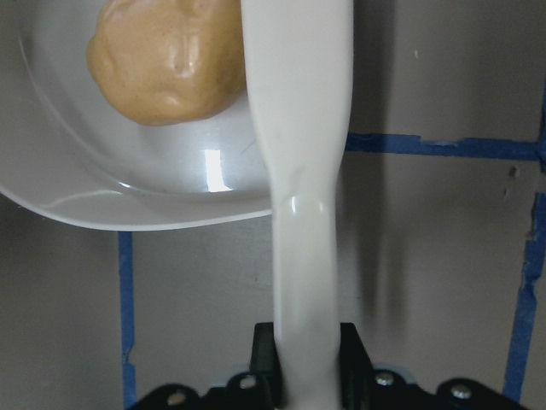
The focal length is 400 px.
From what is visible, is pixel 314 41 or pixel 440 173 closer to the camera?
pixel 314 41

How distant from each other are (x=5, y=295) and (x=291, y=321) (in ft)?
0.830

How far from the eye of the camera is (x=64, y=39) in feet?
0.800

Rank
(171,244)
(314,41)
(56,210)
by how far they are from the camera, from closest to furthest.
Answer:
(314,41), (56,210), (171,244)

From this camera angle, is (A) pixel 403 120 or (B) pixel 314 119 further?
(A) pixel 403 120

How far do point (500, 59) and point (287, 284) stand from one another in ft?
0.525

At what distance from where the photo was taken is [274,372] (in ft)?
0.408

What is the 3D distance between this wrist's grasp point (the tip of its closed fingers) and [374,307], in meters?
0.088

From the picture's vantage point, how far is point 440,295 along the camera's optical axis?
8.87 inches

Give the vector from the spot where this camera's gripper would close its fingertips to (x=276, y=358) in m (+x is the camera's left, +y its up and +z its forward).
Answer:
(0.011, 0.005, -0.025)

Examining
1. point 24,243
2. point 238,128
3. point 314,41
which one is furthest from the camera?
point 24,243

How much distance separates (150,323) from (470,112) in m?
0.234

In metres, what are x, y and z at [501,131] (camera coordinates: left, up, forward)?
(-0.117, 0.038, 0.205)

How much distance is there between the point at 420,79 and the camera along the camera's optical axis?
209 millimetres

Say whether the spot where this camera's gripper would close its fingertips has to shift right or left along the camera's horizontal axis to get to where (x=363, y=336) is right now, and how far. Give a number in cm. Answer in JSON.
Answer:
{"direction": "right", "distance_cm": 4.2}

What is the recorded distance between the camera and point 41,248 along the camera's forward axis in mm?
276

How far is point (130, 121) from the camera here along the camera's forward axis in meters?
0.240

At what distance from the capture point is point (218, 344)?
0.854ft

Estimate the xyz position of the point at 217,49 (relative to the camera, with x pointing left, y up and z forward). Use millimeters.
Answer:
(25, 68, 172)

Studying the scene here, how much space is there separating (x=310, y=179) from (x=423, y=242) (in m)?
0.107

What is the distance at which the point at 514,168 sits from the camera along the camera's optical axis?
0.207m

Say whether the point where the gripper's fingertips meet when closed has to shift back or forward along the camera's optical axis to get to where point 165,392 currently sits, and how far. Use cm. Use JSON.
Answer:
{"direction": "back", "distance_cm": 5.5}

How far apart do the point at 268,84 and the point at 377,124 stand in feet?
0.299

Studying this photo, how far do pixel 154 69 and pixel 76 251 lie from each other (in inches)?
6.10

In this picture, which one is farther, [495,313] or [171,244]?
[171,244]

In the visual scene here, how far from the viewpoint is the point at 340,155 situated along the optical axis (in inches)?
5.89

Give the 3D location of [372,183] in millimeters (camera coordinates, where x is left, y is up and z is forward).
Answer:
(-55, 12, 223)
